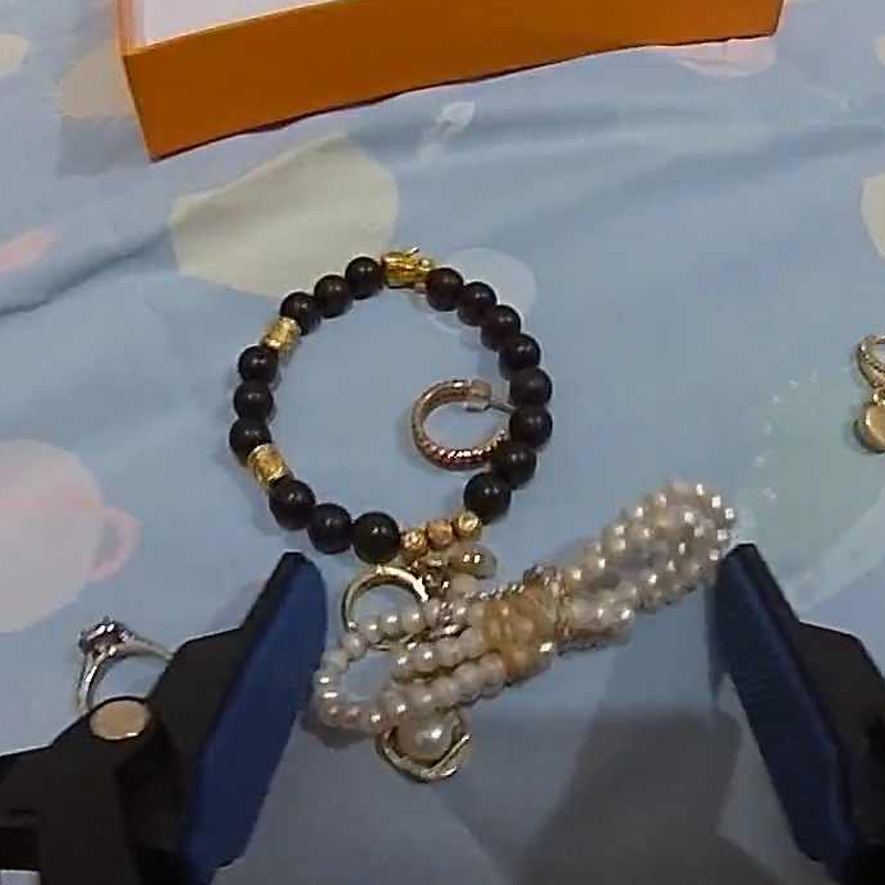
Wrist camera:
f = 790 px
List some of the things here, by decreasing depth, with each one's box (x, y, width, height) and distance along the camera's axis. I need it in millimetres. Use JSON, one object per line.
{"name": "gold earring", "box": [409, 380, 104, 91], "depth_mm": 145}
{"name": "black bead bracelet", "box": [228, 249, 324, 315], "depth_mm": 133}
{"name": "silver ring", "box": [75, 619, 96, 96], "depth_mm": 111}
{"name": "white pearl bracelet", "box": [313, 481, 424, 298], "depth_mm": 109}

